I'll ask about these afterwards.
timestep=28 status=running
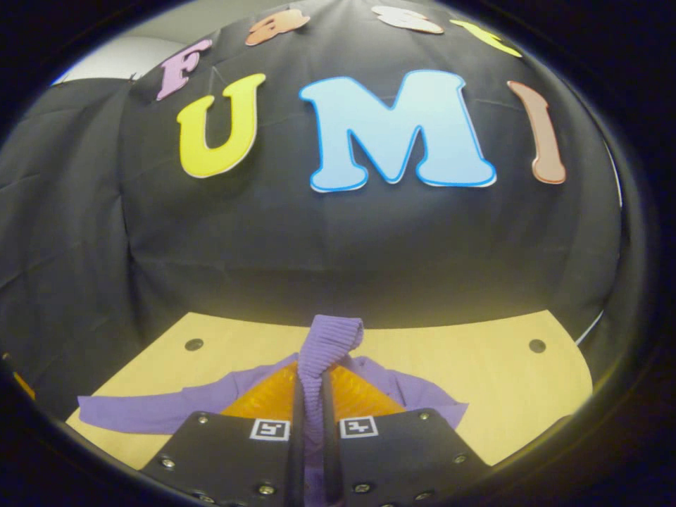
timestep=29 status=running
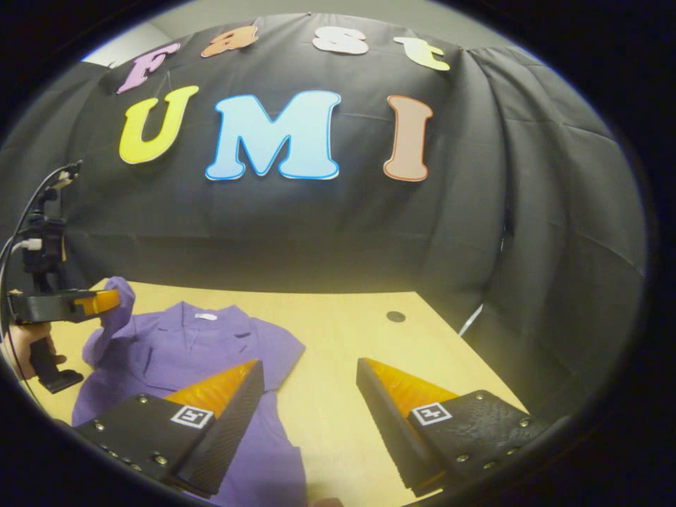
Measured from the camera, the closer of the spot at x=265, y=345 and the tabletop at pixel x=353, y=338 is the spot at x=265, y=345.
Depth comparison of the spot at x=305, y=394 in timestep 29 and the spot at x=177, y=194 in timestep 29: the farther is the spot at x=177, y=194 in timestep 29.
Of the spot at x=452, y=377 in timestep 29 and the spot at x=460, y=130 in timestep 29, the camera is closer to the spot at x=452, y=377 in timestep 29.
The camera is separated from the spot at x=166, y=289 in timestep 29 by 53.6 centimetres.
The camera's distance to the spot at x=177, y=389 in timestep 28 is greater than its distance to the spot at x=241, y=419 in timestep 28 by 23.0 centimetres.
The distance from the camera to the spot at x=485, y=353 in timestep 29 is 58.1 centimetres.
